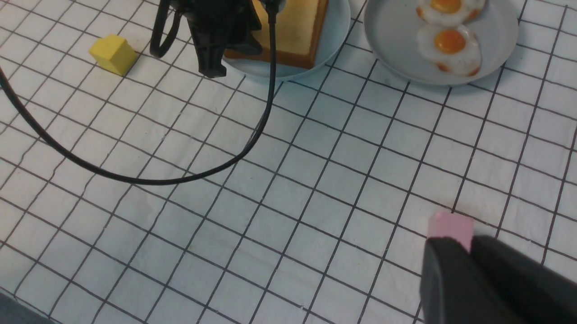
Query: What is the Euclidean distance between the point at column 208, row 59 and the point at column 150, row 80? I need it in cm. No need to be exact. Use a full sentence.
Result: Measured point to point, the point at column 208, row 59 and the point at column 150, row 80 are 17 cm apart.
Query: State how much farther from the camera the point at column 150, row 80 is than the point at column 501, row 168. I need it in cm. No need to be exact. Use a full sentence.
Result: Compared with the point at column 501, row 168, the point at column 150, row 80 is farther from the lens by 8 cm.
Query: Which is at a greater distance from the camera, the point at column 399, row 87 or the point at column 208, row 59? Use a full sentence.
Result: Between the point at column 399, row 87 and the point at column 208, row 59, the more distant from the lens is the point at column 399, row 87.
